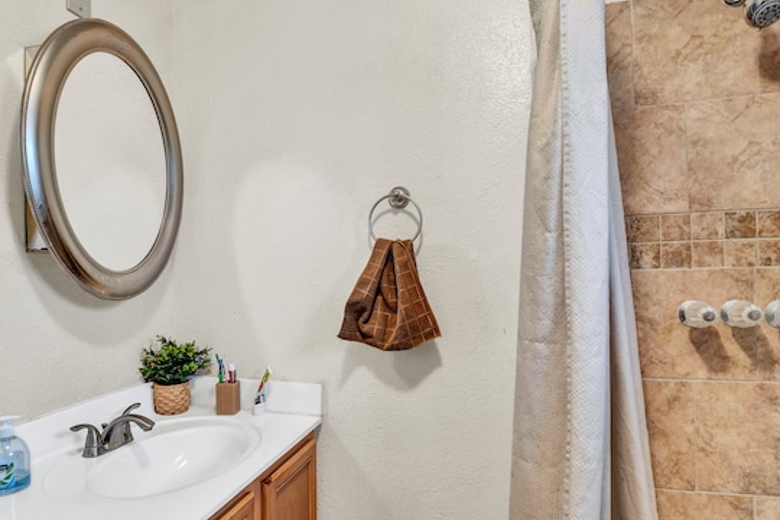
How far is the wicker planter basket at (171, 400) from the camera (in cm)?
145.4
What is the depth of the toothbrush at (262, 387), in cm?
147.2
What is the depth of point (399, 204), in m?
1.42
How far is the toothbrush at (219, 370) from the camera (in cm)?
147.2
